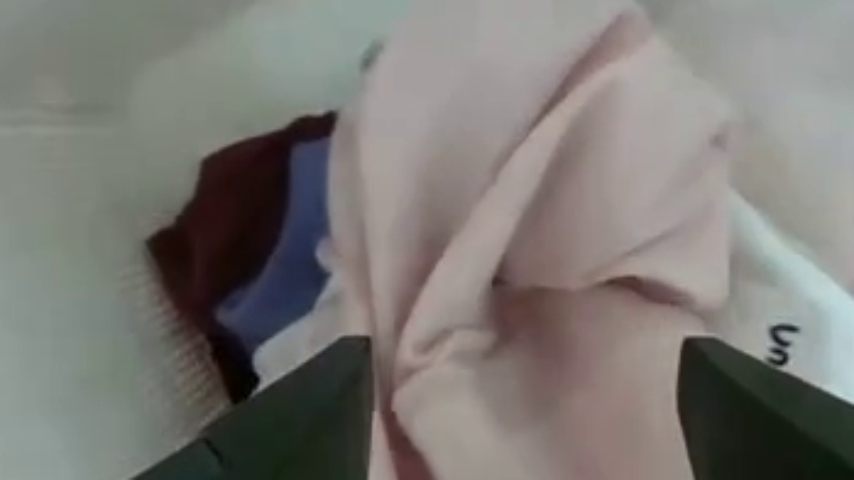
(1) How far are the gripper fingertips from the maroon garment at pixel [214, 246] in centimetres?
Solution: 15.9 centimetres
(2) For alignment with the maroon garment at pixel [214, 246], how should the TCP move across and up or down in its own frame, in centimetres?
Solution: left by 8.5 centimetres; down by 3.1 centimetres
